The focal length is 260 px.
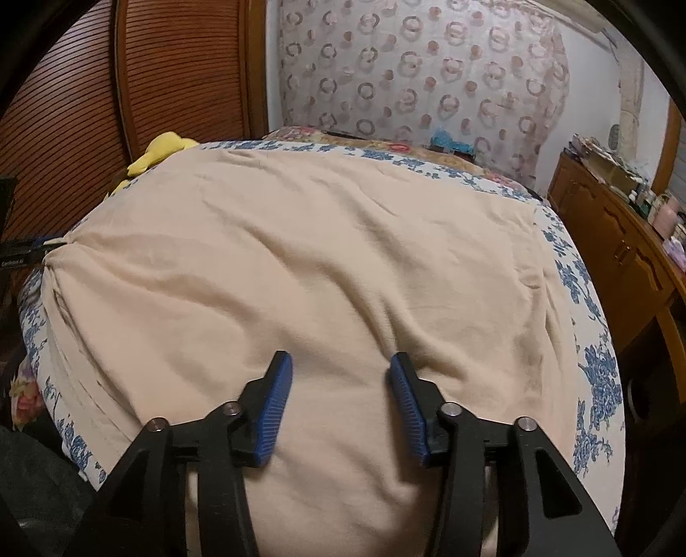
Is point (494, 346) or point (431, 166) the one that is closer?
point (494, 346)

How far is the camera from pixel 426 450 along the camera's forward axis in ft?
0.218

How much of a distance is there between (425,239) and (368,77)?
204.9 centimetres

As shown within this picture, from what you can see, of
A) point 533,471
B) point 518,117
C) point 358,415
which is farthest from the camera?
point 518,117

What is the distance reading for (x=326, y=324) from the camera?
5.57 inches

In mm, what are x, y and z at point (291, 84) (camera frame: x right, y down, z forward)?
(-408, -1746, 1680)

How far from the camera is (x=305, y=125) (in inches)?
76.06

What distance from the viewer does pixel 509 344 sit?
129mm

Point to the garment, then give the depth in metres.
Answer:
(300,257), 0.177 metres

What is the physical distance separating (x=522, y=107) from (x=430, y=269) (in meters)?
2.069

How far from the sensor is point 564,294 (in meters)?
0.176

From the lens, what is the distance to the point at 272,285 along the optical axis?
162 mm

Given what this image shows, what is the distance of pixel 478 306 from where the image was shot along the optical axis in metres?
0.147

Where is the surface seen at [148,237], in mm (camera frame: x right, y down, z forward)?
(-178, -52, 195)

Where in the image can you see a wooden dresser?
(622, 239)

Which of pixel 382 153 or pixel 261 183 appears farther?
pixel 382 153

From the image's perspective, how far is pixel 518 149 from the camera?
142.5 cm

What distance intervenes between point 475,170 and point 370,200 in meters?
1.203

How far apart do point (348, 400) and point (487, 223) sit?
8.18 inches
